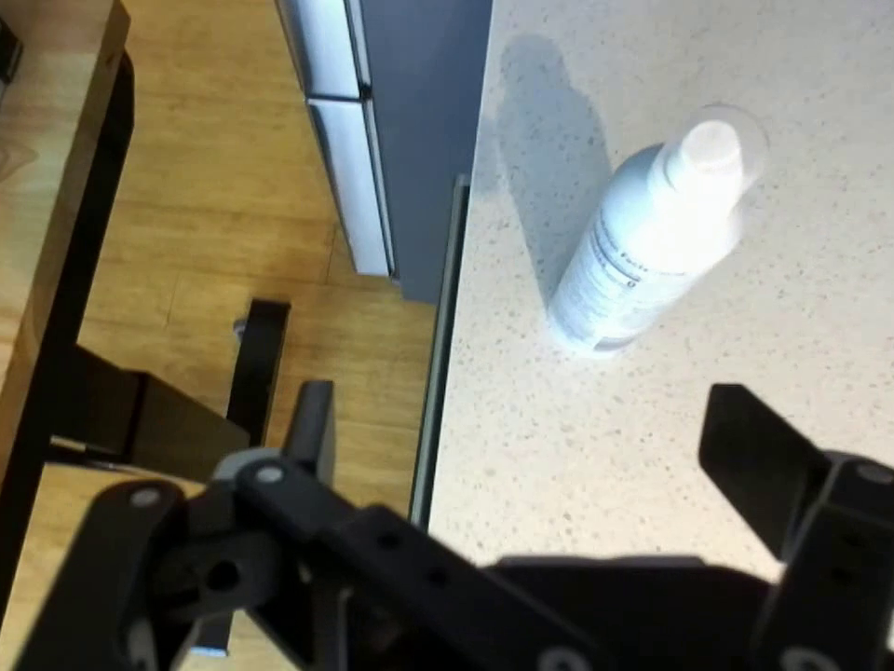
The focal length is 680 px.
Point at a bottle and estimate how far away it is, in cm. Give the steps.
Position in the image: (664, 229)
Edge pixels: (612, 178), (702, 275)
Span in the image = sqrt((702 - 612)^2 + (275 - 178)^2) = 132 px
True span: about 5.7 cm
Depth = focal length * true span / span in the image = 680 * 5.7 / 132 = 29.4 cm
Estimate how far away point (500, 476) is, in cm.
39.9
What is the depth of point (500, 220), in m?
0.44
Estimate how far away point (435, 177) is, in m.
0.91
